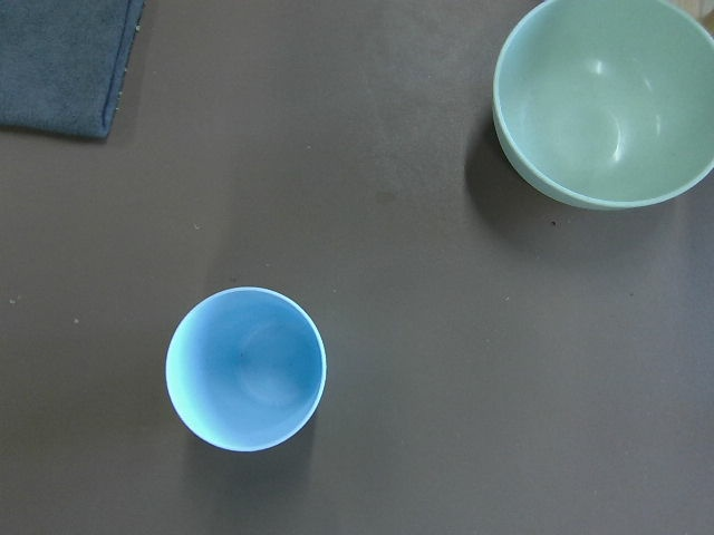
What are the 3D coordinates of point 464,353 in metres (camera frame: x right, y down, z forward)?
(0.067, 0.055, 0.324)

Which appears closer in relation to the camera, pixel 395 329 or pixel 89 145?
pixel 395 329

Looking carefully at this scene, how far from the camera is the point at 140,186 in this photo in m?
0.35

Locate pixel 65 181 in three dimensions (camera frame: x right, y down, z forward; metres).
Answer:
(-0.200, -0.058, 0.351)

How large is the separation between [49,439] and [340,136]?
27.0cm

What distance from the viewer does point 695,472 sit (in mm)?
308

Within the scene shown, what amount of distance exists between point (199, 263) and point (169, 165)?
72mm

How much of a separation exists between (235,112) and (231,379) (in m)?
0.18

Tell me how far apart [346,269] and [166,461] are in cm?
16.4

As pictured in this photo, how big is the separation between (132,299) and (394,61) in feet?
0.78

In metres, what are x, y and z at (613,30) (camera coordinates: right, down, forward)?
(0.157, -0.145, 0.317)

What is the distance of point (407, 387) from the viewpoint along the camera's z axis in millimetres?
322

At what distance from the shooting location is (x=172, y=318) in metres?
0.33

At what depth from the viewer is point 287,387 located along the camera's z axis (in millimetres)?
323

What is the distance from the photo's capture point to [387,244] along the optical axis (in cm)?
33.7

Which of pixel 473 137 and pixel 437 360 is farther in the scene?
pixel 473 137

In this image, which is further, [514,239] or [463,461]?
[514,239]

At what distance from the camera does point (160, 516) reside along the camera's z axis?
1.030ft

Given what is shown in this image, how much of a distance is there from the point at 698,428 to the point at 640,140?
0.18 m

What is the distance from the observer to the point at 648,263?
1.079 feet

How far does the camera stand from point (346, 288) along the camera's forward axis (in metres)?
0.33
